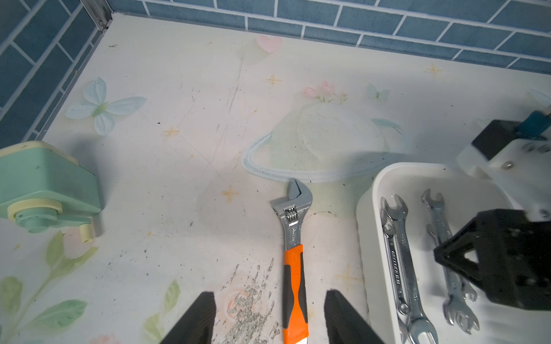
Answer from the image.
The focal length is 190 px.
distance left right from fingers to the orange-handled wrench near (291, 210)?
Answer: 3 centimeters right.
How far is the orange-handled wrench near (291, 210) beyond where the jaws currently end, along the gripper axis?
Answer: Around 15 centimeters.
